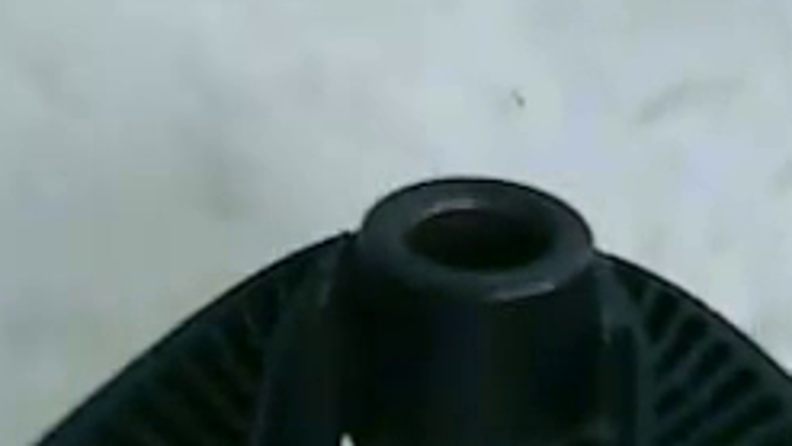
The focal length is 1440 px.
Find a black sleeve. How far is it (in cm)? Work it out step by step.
Pixel: (472, 421)
Opposite edges: (341, 413), (594, 413)
Apparent span = 594 − 341 = 253 px
True span ≈ 2.2 cm
Distance = focal length × true span / apparent span = 1440 × 2.2 / 253 = 12.5 cm
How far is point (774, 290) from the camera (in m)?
0.225
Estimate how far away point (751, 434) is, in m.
0.106
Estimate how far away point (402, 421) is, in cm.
12.3
